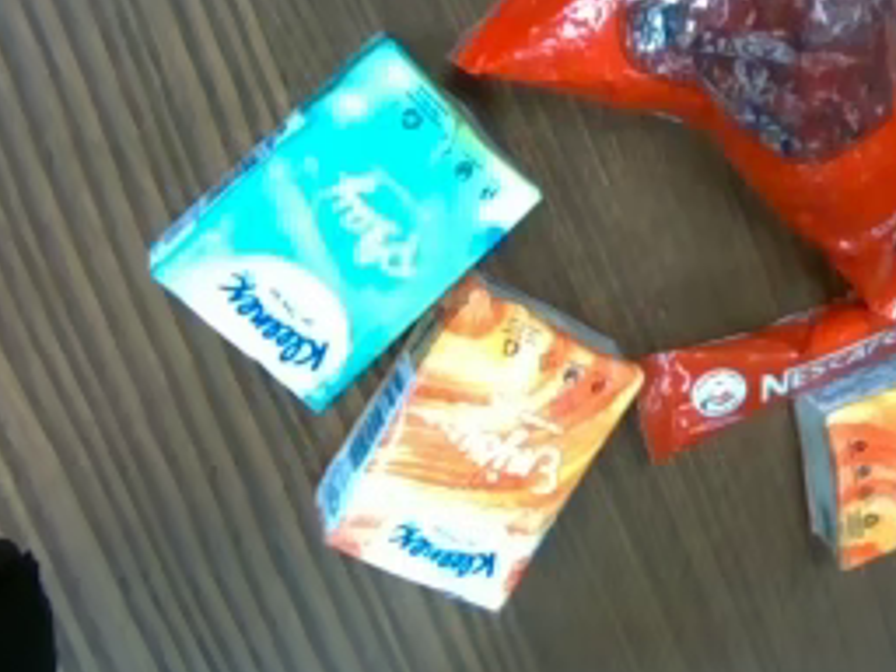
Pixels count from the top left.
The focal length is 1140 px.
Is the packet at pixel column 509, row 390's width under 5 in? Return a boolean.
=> true
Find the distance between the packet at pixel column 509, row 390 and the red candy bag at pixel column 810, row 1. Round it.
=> 5 in
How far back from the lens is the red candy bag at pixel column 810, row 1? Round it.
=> 10 in
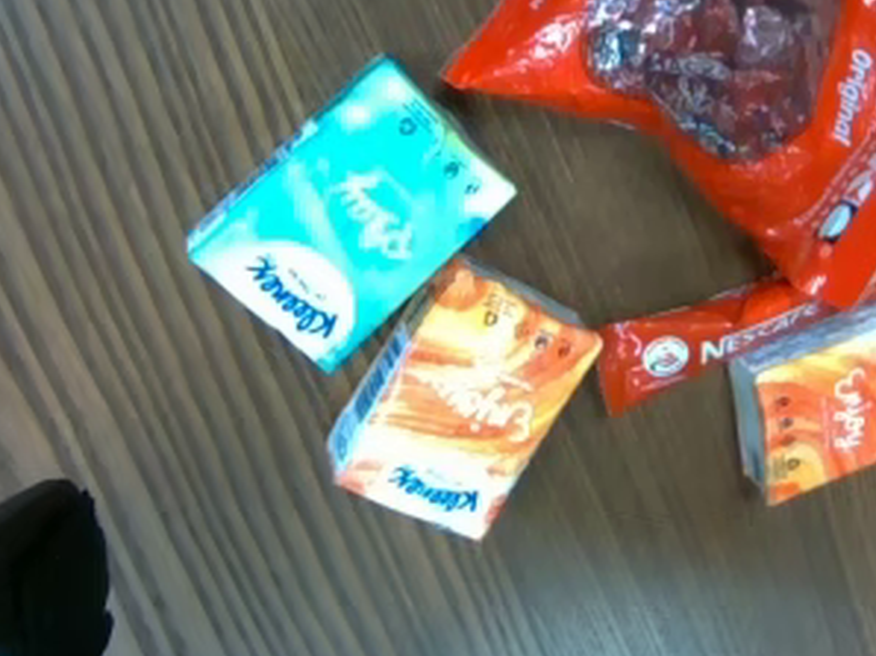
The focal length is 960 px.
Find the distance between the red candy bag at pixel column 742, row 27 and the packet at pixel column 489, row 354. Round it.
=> 5 in
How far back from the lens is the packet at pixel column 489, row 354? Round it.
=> 11 in
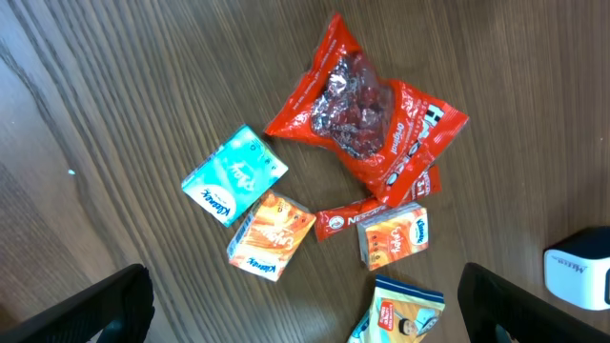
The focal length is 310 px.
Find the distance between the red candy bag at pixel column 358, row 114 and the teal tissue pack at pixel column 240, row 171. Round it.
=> 4 in
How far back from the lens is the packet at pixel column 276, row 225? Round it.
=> 11 in
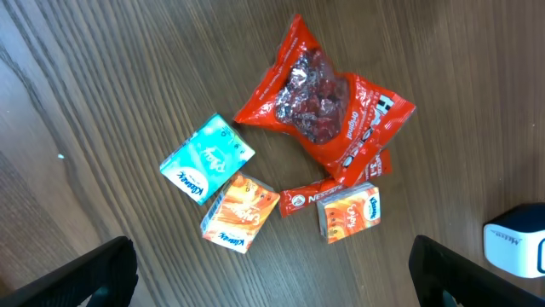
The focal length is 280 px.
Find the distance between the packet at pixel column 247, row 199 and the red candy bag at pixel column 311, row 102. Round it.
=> 4 in
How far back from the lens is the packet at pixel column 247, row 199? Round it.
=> 11 in
